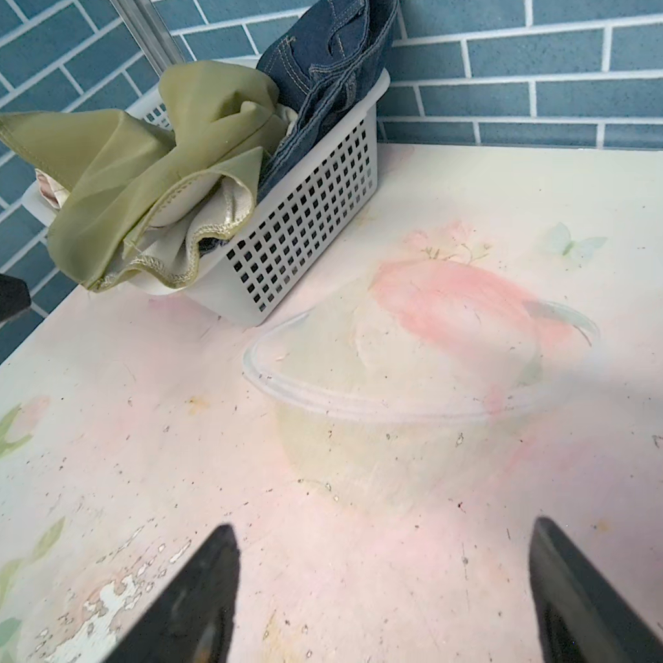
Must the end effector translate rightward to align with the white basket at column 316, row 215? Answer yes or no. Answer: no
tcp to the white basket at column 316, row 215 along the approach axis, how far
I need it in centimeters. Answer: 31.0
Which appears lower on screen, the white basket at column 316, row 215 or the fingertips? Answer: the fingertips
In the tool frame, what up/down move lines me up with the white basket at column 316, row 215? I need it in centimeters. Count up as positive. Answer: -3.0
